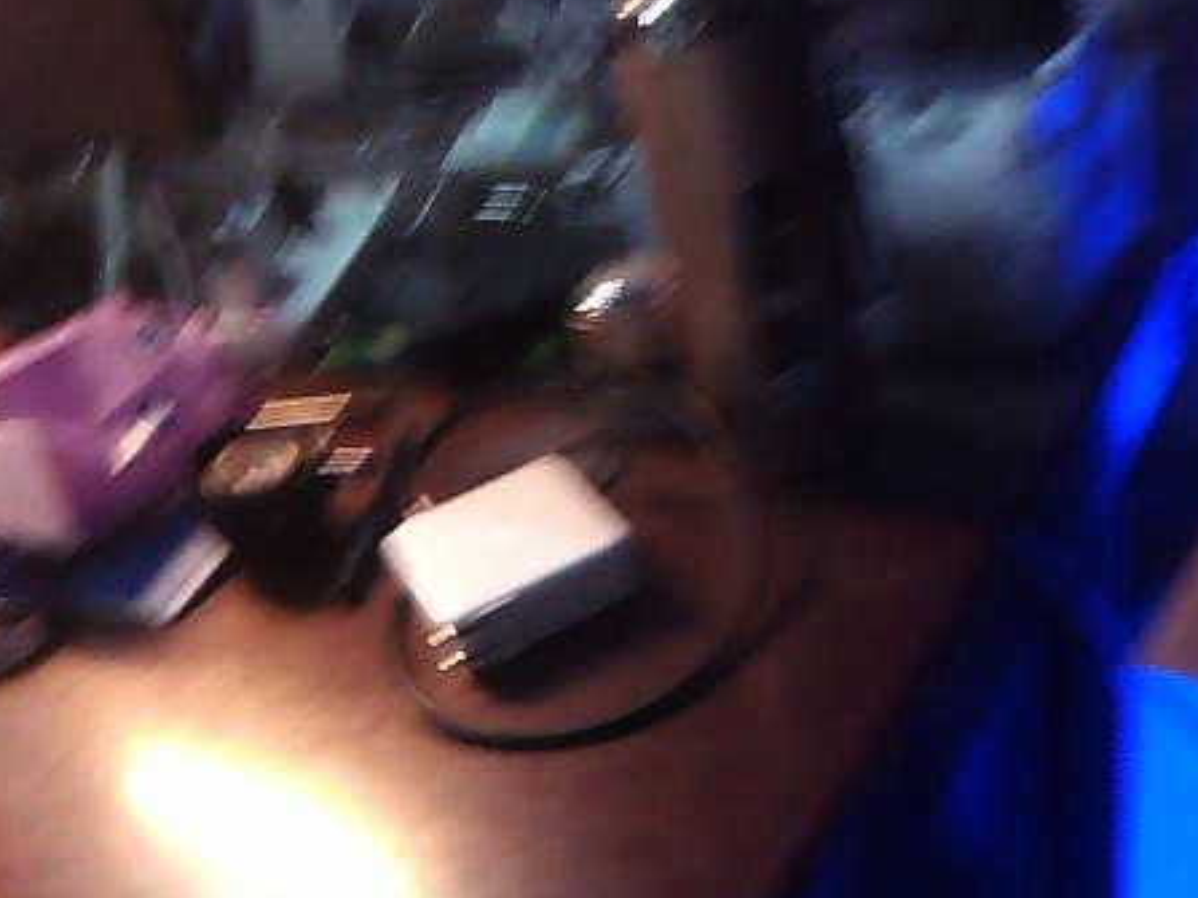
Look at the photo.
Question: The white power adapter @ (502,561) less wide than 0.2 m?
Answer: Yes.

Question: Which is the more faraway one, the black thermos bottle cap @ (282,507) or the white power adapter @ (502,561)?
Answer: The black thermos bottle cap.

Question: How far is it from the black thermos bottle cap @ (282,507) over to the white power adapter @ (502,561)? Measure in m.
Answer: Approximately 0.131 m.

